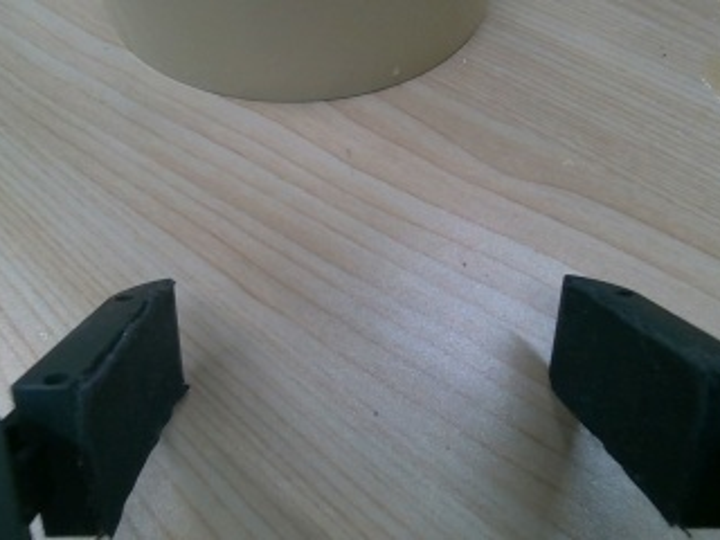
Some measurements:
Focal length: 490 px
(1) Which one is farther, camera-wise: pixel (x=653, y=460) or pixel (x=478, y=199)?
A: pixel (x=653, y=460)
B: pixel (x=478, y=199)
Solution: B: pixel (x=478, y=199)
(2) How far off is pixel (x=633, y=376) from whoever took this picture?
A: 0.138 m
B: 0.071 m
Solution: B: 0.071 m
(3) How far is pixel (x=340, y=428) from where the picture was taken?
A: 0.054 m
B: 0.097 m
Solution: B: 0.097 m
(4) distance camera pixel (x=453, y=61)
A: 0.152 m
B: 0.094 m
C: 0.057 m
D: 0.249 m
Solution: A: 0.152 m
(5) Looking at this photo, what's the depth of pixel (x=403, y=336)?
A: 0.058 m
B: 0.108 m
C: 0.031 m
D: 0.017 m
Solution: B: 0.108 m
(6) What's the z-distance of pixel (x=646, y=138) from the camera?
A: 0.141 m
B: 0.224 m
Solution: A: 0.141 m
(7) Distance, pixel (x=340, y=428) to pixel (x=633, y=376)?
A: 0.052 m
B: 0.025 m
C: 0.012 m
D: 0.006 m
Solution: A: 0.052 m
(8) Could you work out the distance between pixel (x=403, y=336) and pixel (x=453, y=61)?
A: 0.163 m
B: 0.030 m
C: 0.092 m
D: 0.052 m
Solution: C: 0.092 m
